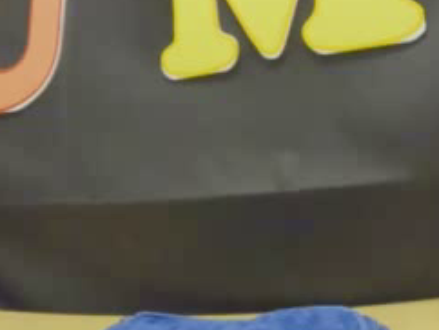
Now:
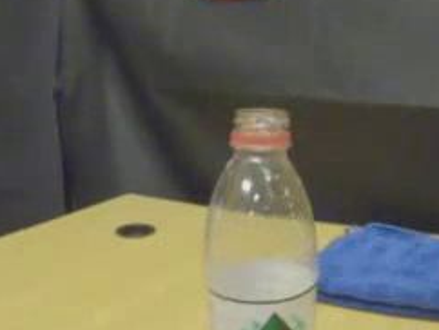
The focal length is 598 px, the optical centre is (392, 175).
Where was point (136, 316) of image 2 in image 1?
out of view
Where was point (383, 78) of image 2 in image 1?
[129, 176]
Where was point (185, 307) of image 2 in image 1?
out of view
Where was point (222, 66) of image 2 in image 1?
out of view
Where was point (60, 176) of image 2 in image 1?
out of view
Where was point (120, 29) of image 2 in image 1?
out of view
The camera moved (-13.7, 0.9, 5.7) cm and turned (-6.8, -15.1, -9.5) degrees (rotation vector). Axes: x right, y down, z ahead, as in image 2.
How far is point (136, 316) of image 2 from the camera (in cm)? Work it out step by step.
Same point in image 1: out of view, so can't triangulate
Depth by eye ≈ 52.9 cm
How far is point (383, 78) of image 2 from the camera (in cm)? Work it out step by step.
Same point in image 1: (129, 176)
Lens distortion: too large to triangulate
Depth by eye ≈ 82.5 cm
